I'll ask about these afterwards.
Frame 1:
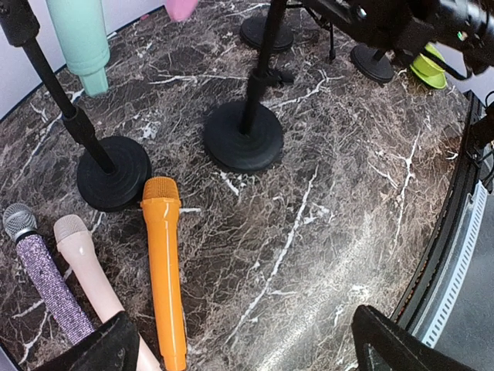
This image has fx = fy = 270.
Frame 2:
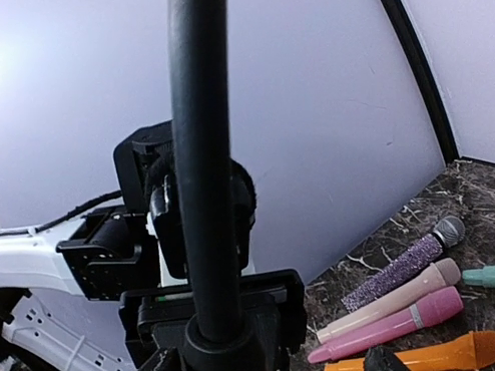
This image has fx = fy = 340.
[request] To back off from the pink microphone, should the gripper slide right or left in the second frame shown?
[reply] left
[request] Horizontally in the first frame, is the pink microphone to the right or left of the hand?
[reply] left
